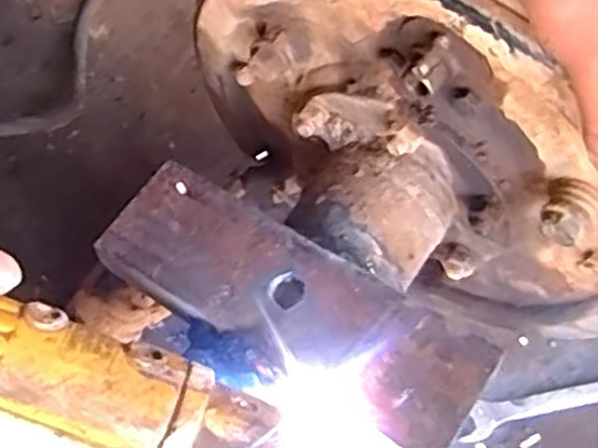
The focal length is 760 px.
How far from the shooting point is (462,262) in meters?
0.45

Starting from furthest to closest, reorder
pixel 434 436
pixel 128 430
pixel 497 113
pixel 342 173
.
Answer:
pixel 342 173 → pixel 497 113 → pixel 434 436 → pixel 128 430

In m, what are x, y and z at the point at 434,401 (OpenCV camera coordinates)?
(0.059, 0.077, 0.343)

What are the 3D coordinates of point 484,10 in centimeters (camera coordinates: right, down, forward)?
(7.5, -8.7, 31.2)

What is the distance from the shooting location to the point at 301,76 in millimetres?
441

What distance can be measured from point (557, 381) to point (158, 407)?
394mm

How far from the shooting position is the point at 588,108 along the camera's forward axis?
0.30 m

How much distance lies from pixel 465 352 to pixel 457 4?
0.15 meters

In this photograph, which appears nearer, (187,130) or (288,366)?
(288,366)

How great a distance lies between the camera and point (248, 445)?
0.919ft

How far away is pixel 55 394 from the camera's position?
26.6 cm

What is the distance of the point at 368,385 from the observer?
13.75 inches

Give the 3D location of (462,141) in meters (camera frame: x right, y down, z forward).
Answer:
(0.081, -0.041, 0.385)

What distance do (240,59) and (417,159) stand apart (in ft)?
0.43

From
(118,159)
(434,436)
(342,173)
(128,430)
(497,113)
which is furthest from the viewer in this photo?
(118,159)

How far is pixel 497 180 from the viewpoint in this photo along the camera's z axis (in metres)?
0.40

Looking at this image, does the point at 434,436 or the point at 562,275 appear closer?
the point at 434,436

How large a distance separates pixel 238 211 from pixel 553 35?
0.18 metres

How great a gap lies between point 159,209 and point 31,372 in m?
0.15

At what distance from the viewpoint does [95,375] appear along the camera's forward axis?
270 millimetres

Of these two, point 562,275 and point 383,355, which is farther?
point 562,275

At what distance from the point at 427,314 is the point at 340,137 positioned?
0.12 meters

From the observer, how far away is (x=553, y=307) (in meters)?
0.48
